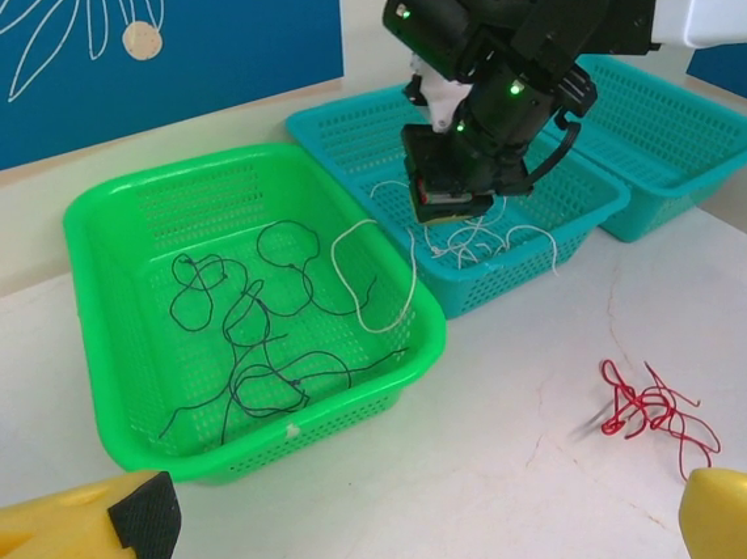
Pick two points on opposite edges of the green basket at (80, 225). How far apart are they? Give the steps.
Physical size ~ 26.1 cm
Edges: (86, 350), (409, 269)
Apparent size = sqrt((409 - 86)**2 + (350 - 269)**2) = 333 px
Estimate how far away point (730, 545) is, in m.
0.080
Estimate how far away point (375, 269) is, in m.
0.490
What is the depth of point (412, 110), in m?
0.714
